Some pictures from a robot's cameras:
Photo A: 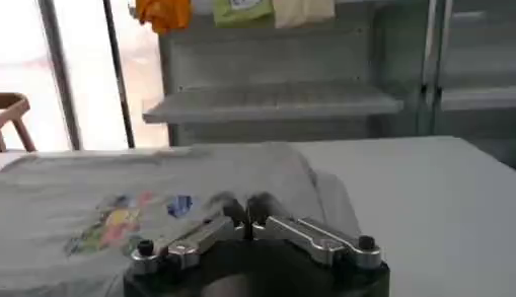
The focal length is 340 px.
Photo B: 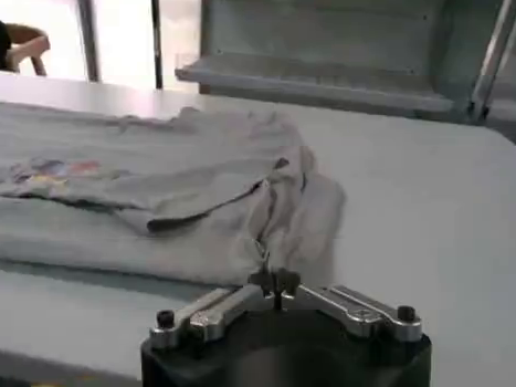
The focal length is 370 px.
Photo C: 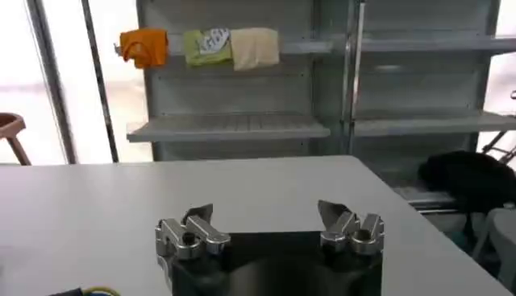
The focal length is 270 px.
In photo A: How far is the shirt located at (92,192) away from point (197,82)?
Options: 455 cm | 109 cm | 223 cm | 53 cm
109 cm
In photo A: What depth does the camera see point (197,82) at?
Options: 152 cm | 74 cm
152 cm
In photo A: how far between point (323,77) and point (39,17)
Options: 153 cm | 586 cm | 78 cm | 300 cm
153 cm
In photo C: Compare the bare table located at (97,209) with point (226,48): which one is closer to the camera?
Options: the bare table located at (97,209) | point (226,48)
the bare table located at (97,209)
